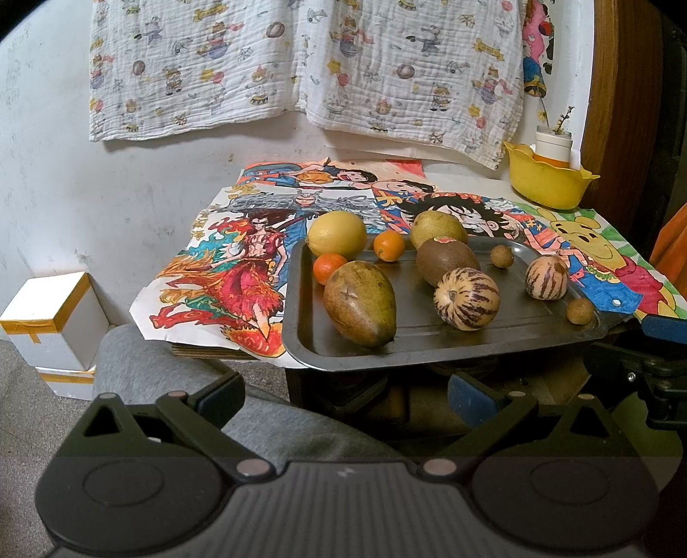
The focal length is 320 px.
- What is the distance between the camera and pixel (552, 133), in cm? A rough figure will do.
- 47 centimeters
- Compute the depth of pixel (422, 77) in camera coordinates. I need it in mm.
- 506 millimeters
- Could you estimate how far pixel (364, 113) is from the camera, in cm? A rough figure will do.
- 54 centimeters
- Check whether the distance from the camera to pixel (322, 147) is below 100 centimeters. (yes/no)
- Yes
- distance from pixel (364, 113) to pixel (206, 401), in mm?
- 594 millimeters
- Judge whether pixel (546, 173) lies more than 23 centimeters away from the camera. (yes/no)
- Yes
